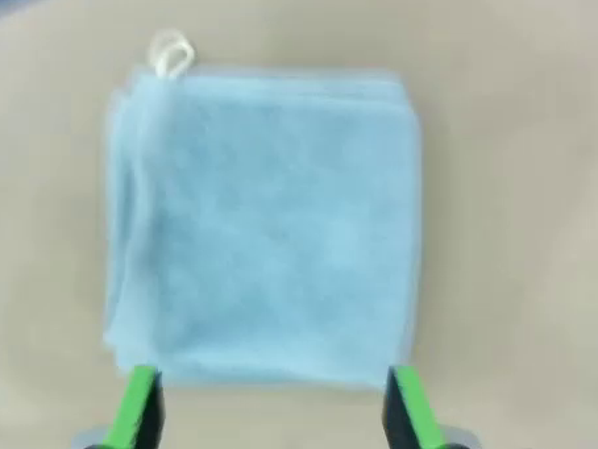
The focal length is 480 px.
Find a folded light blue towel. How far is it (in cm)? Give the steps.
Pixel: (268, 227)
Edges: (108, 227), (422, 231)
Apparent size = sqrt((422 - 108)**2 + (231 - 227)**2) = 314 px
Physical size ~ 18.7 cm
Distance from the camera = focal length * physical size / apparent size = 480 * 18.7 / 314 = 28.6 cm
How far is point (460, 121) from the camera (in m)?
0.256
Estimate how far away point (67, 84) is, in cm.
28.0
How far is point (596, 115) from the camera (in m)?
0.243
